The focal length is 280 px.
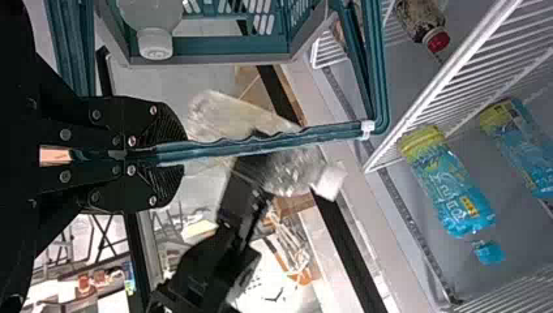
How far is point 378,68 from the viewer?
0.219 meters

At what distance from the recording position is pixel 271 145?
0.580ft

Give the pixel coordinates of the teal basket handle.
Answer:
[281,138]

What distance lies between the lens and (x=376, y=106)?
0.727 ft
